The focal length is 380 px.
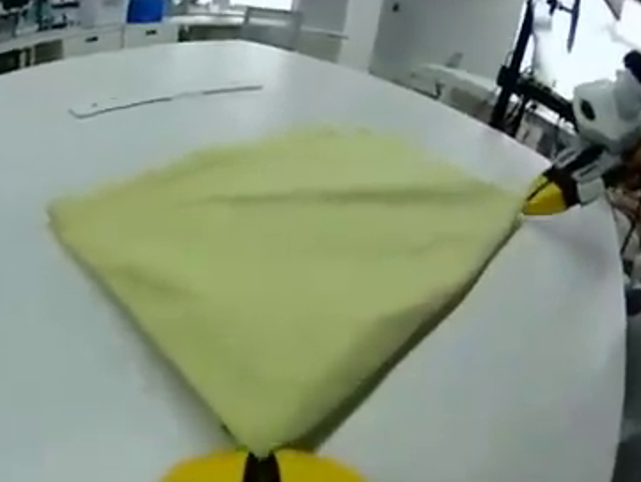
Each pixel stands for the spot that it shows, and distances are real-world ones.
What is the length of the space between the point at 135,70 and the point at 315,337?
662 mm

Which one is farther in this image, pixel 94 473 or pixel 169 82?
pixel 169 82

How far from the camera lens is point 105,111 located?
1.280 feet

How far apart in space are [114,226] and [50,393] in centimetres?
11.5

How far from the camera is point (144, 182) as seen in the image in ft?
0.82

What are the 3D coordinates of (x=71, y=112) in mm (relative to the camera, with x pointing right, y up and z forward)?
(-302, 176, 380)

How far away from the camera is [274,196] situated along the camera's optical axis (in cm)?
26.0

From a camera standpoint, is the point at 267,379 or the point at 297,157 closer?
the point at 267,379

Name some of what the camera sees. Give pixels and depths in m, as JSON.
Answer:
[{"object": "soft yellow cloth", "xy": [284, 257], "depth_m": 0.207}]

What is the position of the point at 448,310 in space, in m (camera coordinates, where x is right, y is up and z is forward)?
(0.075, -0.038, 0.207)

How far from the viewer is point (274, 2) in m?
4.64

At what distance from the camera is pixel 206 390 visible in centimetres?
12.8

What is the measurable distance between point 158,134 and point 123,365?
0.904ft

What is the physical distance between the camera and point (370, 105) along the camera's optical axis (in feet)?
1.92

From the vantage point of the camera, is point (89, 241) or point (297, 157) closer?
point (89, 241)

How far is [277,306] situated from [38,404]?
117mm

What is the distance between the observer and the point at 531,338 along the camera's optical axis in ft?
0.67

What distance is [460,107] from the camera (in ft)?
7.40
